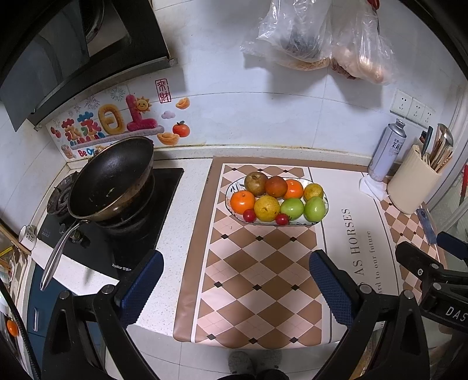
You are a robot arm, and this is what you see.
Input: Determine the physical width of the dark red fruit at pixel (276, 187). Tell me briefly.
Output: Probably around 5.5 cm.
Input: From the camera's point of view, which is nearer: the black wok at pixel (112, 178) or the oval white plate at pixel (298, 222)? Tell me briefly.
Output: The oval white plate.
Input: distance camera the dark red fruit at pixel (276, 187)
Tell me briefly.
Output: Approximately 41.6 cm.
